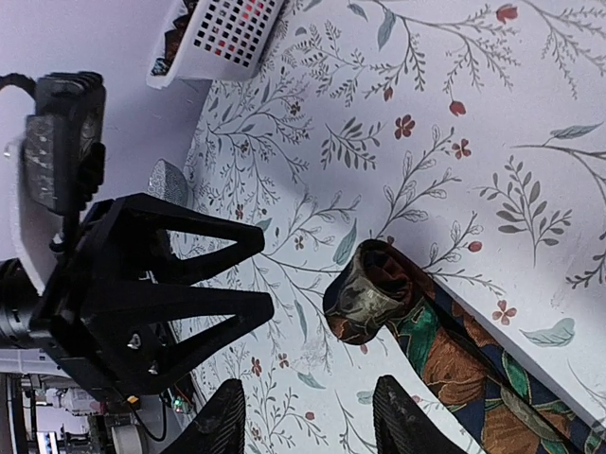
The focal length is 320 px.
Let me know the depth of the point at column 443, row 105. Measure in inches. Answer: 7.0 in
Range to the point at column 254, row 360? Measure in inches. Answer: 11.7 in
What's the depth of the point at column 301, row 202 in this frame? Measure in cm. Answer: 26.9 cm
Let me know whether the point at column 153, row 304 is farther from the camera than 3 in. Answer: yes
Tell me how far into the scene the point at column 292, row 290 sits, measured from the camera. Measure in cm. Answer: 26.5 cm
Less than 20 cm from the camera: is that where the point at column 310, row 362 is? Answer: no
